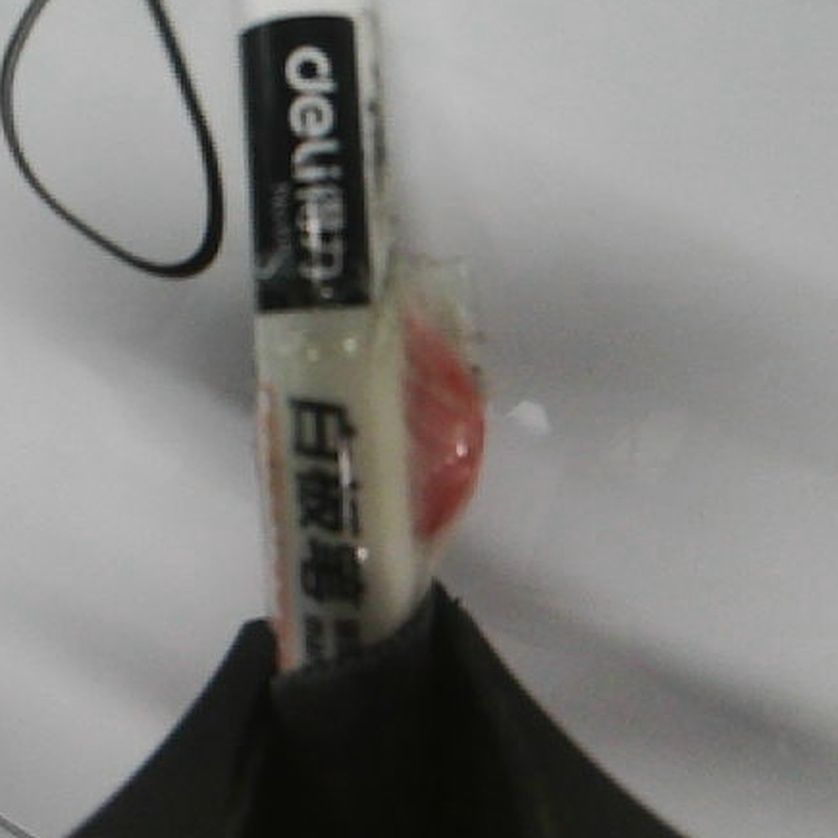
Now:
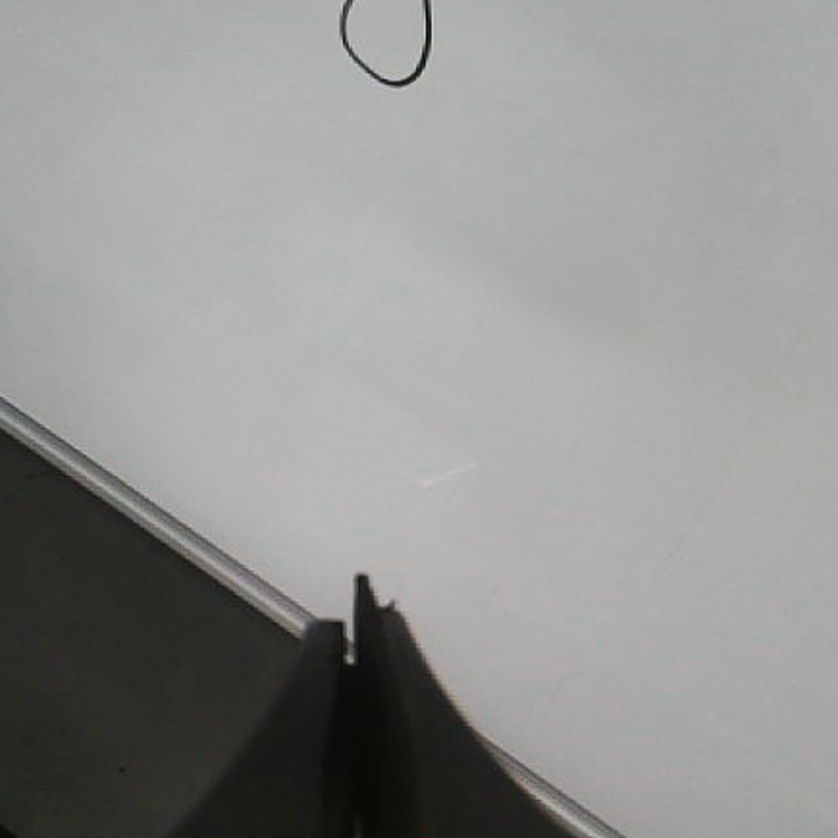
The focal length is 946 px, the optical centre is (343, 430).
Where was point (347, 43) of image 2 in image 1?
[48, 196]
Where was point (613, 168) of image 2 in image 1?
[759, 487]
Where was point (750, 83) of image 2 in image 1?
out of view
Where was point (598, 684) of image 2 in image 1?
out of view
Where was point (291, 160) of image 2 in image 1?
[32, 417]
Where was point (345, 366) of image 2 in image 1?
hidden
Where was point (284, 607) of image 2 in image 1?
out of view
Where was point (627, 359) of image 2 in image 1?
[823, 833]
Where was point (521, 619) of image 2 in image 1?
out of view
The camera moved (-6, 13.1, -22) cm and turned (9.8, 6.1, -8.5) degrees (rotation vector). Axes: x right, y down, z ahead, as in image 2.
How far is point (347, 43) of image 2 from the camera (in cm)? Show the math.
In image 1: (48, 196)
Lens distortion: small
Corrected for the turn = (48, 196) rotated by (-9.8, -6.1, 8.5) degrees = (-28, 308)
Disparity in x = -28 - 347 = -375 px
Pixels from centre = -28 - 343 = -371 px
Depth = (focal length × move right - pixels from centre × move ahead) / disparity = (946 × (-6) - (-371) × (-22)) / (-375) = (-5676 - 8162) / (-375) = -13838 / (-375) = 36.9 cm
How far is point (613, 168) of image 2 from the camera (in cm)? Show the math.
In image 1: (759, 487)
Lens distortion: small
Corrected for the turn = (759, 487) rotated by (-9.8, -6.1, 8.5) degrees = (630, 700)
Disparity in y = 700 - 168 = 532 px
Pixels from centre = 700 - 430 = 270 px
Depth = (focal length × move down - pixels from centre × move ahead) / disparity = (946 × 13.1 - 270 × (-22)) / 532 = (12392.6 - (-5940)) / 532 = 18332.6 / 532 = 34.5 cm
